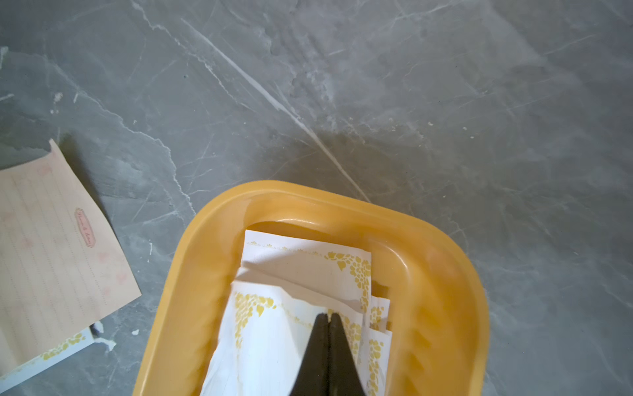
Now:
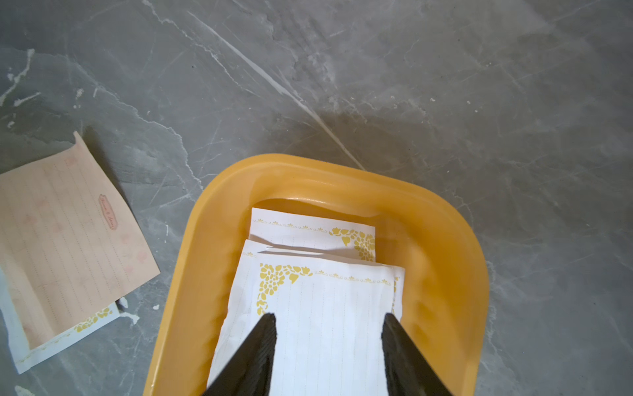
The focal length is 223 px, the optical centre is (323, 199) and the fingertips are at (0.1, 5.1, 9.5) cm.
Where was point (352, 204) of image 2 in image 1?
[348, 229]
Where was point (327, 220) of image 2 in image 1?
[322, 244]
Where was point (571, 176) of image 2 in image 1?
[561, 204]
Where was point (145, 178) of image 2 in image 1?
[129, 192]
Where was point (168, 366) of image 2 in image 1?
out of view
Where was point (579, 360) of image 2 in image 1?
[568, 388]
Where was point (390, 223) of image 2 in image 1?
[387, 249]
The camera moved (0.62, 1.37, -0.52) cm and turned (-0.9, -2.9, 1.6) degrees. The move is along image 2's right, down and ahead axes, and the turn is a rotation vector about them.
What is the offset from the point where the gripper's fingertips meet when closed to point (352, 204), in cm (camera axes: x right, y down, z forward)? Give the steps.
Match in image 1: (348, 229)
Lens distortion: small, but non-square pixels can throw off triangulation
Estimated depth: about 16.5 cm
Right of the camera = (x - centre x) * depth / focal length = (352 - 323) * 16.5 / 223 = 2.1 cm
Down from the camera = (y - centre y) * depth / focal length = (204 - 199) * 16.5 / 223 = 0.4 cm
Offset = (right, down, depth) - fingertips = (2.1, 0.4, 16.5) - (0.1, 5.1, 9.5) = (2.0, -4.7, 7.0) cm
Between the fingers? no
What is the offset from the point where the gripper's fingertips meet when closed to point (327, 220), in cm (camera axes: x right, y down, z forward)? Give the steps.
Match in image 1: (322, 244)
Lens distortion: small, but non-square pixels can throw off triangulation
Estimated depth: about 16.4 cm
Right of the camera = (x - centre x) * depth / focal length = (327 - 323) * 16.4 / 223 = 0.3 cm
Down from the camera = (y - centre y) * depth / focal length = (220 - 199) * 16.4 / 223 = 1.5 cm
Offset = (right, down, depth) - fingertips = (0.3, 1.5, 16.4) - (0.1, 5.1, 9.5) = (0.2, -3.6, 6.9) cm
Between the fingers? no
